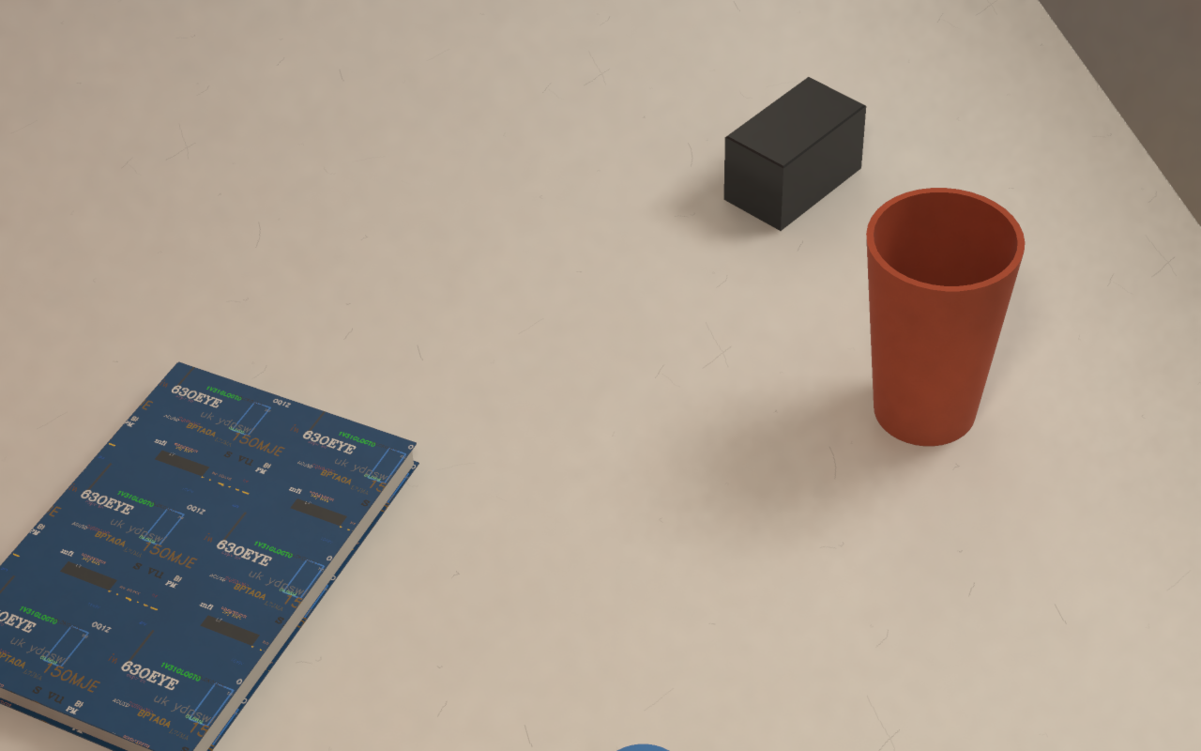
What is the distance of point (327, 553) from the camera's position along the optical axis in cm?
85.6

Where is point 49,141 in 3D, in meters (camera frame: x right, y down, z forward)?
(-0.288, -0.123, 1.079)

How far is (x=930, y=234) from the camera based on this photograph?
88.7cm

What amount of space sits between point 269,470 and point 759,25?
40.9 centimetres

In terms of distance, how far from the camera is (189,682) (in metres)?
0.811

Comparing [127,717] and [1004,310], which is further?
[1004,310]

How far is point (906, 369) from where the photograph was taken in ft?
2.867

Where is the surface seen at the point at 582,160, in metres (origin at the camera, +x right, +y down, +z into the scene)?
(-0.009, -0.110, 1.056)

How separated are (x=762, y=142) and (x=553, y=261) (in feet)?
0.382

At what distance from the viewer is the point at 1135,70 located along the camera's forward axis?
1.282 m

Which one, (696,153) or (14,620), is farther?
(696,153)

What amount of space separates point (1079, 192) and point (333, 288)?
0.372 metres

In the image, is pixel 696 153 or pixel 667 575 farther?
pixel 696 153

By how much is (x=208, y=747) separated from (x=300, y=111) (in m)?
0.405

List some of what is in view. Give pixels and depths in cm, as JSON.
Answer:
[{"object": "cup", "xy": [936, 323], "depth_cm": 84.6}]

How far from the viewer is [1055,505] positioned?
882mm

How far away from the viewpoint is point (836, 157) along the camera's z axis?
1.018 metres

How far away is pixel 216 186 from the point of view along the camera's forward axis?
104.9 centimetres
